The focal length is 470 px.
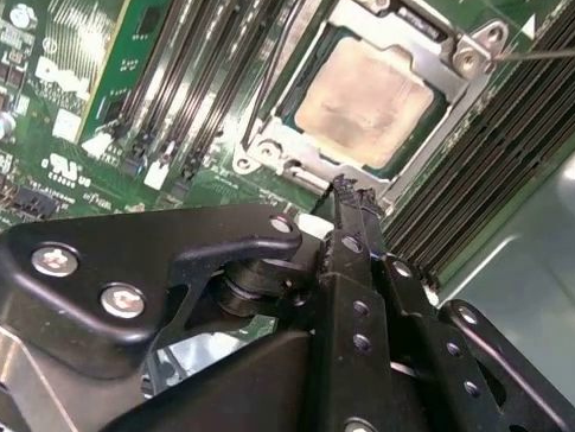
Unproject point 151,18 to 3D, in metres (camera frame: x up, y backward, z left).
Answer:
(0.064, -0.158, 0.044)

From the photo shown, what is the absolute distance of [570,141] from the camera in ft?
0.634

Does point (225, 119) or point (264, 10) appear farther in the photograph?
point (225, 119)

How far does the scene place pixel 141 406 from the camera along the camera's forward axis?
0.062m

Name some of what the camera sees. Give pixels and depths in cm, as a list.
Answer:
- cpu cover [460, 63]: 17.3 cm

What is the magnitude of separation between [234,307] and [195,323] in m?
0.011

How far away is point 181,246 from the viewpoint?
0.292 ft

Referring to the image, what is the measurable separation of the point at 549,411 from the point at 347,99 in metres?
0.125

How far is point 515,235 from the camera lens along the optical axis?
8.19 inches

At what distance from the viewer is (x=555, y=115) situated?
0.187 metres

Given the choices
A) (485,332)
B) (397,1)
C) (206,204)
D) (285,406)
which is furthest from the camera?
(206,204)

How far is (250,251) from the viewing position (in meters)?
0.103

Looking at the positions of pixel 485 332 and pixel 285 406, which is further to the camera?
pixel 485 332

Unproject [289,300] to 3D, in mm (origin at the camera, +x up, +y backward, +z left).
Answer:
(-21, -113, -1)

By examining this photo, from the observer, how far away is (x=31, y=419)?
68mm

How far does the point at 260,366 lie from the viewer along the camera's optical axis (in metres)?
0.075

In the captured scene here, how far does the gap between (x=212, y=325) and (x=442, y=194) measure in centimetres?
13.8

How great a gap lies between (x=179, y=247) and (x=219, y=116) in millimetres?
111
